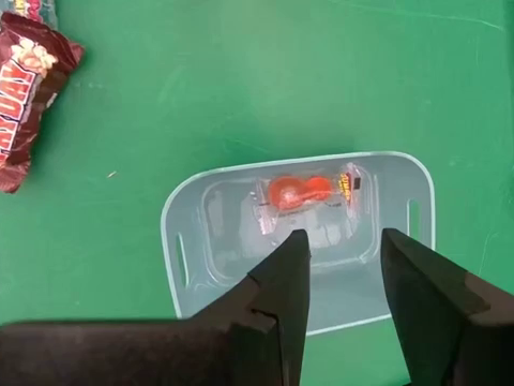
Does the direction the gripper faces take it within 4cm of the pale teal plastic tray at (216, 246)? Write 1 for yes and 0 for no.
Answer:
0
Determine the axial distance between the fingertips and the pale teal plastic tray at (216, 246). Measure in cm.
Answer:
It's 11.7cm.
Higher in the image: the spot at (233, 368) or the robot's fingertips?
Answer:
In the image, the robot's fingertips appear higher than the spot at (233, 368).
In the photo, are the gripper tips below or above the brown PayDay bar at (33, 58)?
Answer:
In the photo, the gripper tips are below the brown PayDay bar at (33, 58).
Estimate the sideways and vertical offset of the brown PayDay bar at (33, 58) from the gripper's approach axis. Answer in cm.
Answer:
The in-plane displacement from the gripper axis to the brown PayDay bar at (33, 58) amounts to 15.7cm to the left and 5.8cm up.
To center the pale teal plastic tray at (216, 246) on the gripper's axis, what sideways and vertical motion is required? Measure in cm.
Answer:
It's 7.4cm to the left and 6.4cm down in the gripper's frame.
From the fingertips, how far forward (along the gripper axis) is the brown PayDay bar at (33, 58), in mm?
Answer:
Estimated 100mm.
